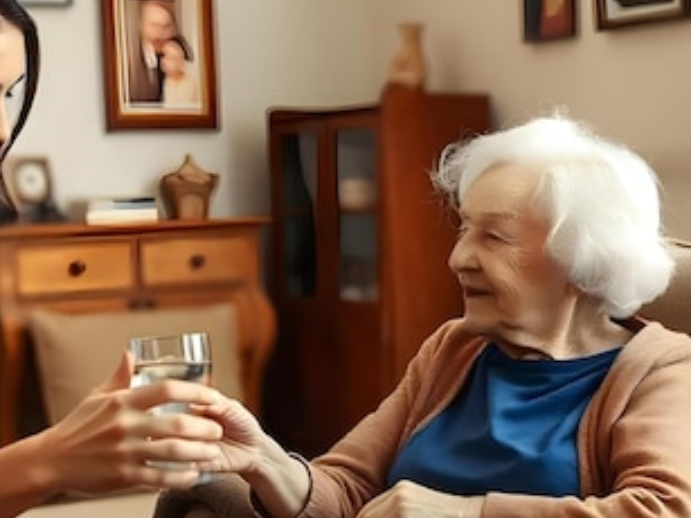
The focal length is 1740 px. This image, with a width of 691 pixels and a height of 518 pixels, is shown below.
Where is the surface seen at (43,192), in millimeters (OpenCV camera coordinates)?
(-854, -189, 4889)

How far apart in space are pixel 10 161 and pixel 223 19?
0.83 metres

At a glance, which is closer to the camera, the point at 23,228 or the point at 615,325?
the point at 615,325

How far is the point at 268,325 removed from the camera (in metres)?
4.85

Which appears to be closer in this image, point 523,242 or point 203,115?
point 523,242

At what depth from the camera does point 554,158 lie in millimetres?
2243

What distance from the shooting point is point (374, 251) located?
4812 millimetres

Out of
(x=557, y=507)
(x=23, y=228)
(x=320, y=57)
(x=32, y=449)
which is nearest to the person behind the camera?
(x=32, y=449)

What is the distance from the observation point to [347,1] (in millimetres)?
5504

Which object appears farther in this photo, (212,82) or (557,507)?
(212,82)

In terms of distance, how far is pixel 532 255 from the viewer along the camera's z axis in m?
2.18

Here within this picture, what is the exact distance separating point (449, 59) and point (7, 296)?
1520 millimetres

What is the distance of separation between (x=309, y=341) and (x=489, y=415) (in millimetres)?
2954

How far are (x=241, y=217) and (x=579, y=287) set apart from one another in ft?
10.2

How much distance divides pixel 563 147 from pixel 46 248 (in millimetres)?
2559

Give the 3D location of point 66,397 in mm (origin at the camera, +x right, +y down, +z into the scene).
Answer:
(-722, 358, 4457)

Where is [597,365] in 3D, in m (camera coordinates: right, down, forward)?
(0.31, 0.13, 2.15)

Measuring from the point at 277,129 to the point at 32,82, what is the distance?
10.4 feet

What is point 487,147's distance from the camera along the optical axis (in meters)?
2.29

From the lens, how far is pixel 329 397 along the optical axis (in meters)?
5.01

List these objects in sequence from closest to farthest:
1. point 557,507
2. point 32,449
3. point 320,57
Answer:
1. point 32,449
2. point 557,507
3. point 320,57

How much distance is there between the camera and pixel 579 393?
2.13m

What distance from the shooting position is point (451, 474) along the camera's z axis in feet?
6.95
